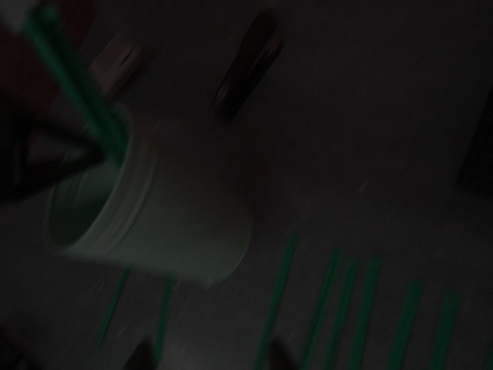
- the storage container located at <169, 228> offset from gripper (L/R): left: 32 mm
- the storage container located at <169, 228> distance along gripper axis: 94 mm
